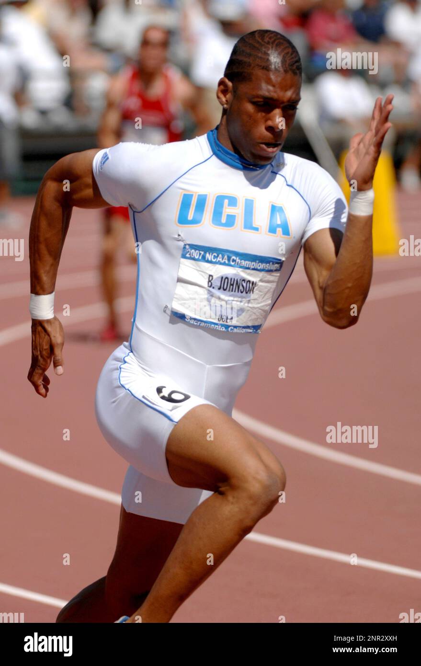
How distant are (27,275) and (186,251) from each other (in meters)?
9.18

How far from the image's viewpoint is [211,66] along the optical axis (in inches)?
662

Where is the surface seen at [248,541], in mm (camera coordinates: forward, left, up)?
(5574, -184, -1012)

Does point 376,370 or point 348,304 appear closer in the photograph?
point 348,304

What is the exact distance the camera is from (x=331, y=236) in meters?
3.75

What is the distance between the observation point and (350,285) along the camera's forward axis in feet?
11.8

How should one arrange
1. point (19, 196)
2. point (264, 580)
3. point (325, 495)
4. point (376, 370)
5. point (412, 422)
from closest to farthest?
1. point (264, 580)
2. point (325, 495)
3. point (412, 422)
4. point (376, 370)
5. point (19, 196)

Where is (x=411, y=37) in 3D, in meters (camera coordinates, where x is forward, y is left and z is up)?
(21.23, -3.72, 5.47)

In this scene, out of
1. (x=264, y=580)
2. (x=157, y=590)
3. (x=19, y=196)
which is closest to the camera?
(x=157, y=590)

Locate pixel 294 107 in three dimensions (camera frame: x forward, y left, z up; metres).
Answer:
(3.67, -0.27, 0.72)

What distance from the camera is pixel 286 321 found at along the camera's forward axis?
10703 mm

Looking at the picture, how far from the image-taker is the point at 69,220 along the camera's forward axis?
4168mm

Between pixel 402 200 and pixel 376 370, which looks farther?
pixel 402 200

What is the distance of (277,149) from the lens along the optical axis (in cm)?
370

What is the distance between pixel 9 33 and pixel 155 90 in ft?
26.5

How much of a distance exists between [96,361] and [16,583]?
4.13 meters

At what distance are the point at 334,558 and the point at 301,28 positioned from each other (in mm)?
16314

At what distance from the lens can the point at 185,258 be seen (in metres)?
3.76

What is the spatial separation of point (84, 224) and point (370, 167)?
13.6m

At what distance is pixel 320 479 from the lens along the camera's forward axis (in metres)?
6.42

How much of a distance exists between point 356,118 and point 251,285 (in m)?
15.7

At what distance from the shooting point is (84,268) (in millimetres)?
13422

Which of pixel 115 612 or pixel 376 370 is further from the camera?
pixel 376 370
